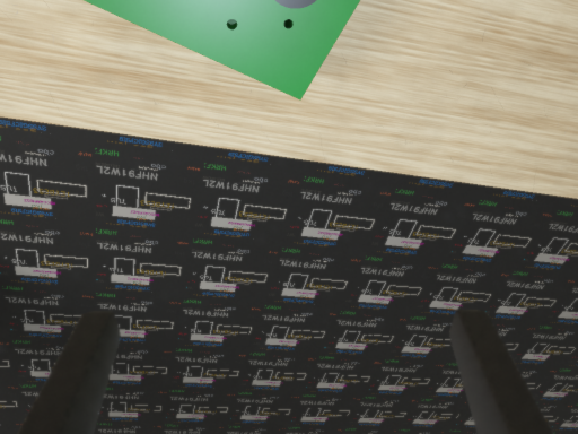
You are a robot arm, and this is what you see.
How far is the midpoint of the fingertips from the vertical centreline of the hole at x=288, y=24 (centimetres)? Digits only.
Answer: 8.4
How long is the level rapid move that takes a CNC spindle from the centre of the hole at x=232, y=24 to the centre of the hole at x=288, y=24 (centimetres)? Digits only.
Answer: 4.9
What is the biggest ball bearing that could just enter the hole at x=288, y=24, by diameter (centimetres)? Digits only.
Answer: 0.8
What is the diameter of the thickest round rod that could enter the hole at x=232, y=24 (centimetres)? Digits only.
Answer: 0.9
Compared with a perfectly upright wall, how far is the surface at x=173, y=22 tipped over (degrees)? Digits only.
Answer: 90
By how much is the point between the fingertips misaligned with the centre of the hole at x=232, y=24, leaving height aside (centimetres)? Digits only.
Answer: 7.4
